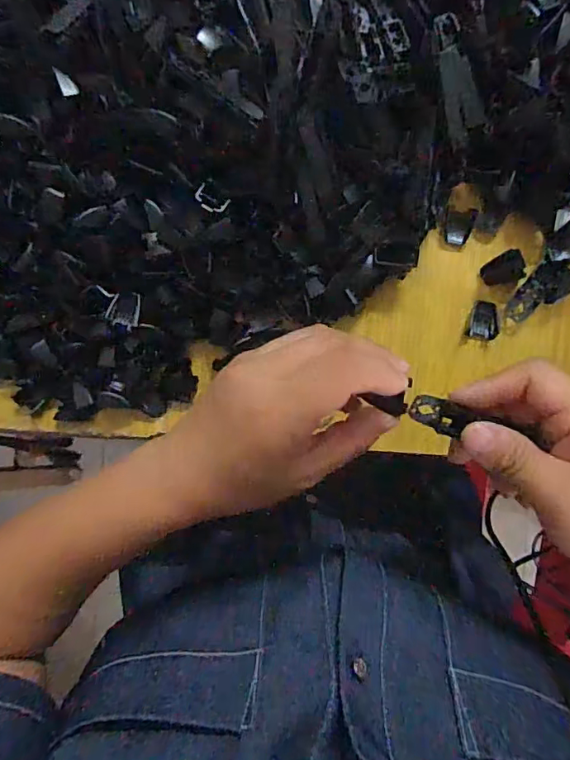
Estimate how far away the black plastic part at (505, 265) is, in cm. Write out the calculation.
Edges: (479, 269), (525, 269)
Real size ≈ 2.8 cm
Size in pixels = 525 − 479 = 46 px
Focal length ≈ 500 px
Depth = focal length × real size / size in pixels = 500 × 2.8 / 46 = 30.4 cm
